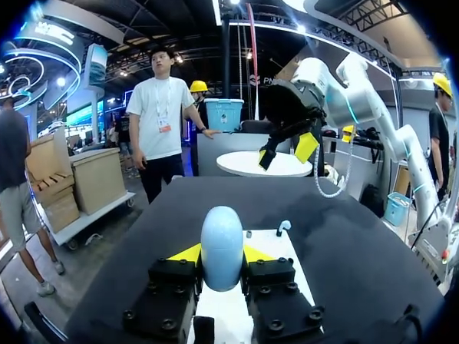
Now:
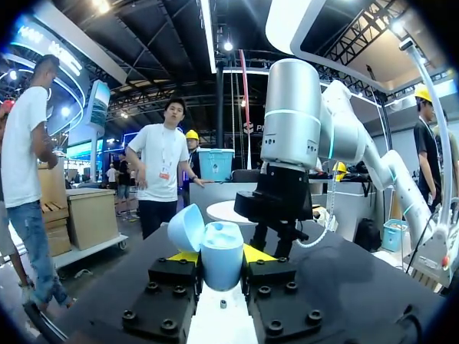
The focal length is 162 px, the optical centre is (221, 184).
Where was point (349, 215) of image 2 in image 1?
[356, 178]
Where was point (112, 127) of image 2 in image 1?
[112, 87]
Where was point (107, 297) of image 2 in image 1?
[125, 268]
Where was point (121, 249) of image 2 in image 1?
[129, 207]
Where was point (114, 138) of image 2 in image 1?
[115, 97]
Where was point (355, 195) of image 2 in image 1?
[363, 159]
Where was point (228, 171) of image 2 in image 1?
[237, 121]
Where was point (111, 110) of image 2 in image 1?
[109, 71]
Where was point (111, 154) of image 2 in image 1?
[113, 113]
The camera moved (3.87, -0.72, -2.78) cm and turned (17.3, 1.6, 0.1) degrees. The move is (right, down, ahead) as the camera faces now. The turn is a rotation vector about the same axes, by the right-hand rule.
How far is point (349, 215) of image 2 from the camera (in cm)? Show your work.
In image 1: (356, 178)
Lens distortion: too large to triangulate
Depth ≈ 154.4 cm
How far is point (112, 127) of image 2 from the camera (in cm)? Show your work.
In image 1: (112, 87)
Lens distortion: too large to triangulate
Depth ≈ 541.9 cm
